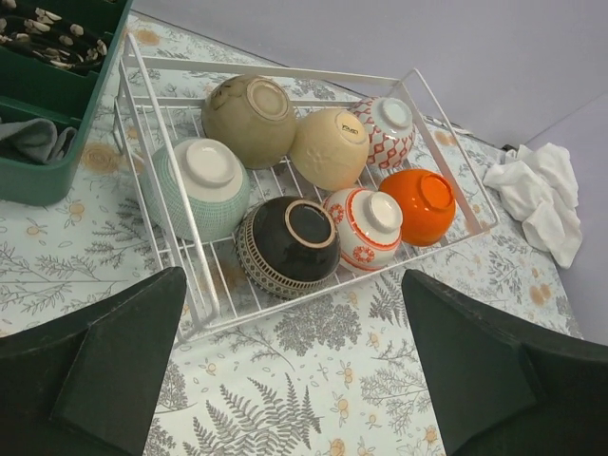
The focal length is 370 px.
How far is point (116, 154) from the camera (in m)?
0.411
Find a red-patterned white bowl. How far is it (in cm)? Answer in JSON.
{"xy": [366, 216], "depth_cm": 41.9}
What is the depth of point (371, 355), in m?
0.462
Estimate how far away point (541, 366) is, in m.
0.066
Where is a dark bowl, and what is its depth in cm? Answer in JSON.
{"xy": [288, 242], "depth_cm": 34.1}
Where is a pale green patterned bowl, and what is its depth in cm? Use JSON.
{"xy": [216, 180], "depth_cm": 33.6}
